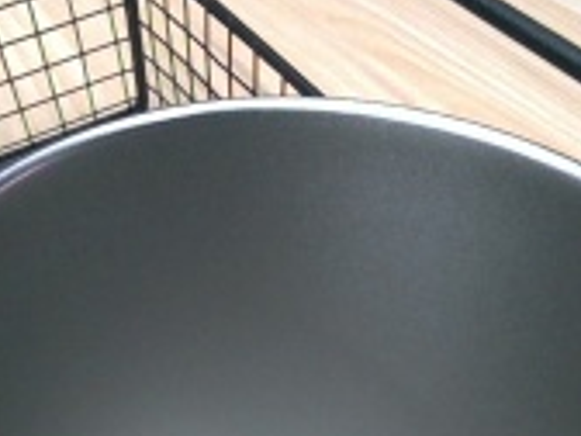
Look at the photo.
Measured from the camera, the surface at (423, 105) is 300mm away.
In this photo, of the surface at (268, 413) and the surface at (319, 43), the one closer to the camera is the surface at (268, 413).
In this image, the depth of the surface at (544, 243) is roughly 76mm.
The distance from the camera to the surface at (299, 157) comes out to 81mm.
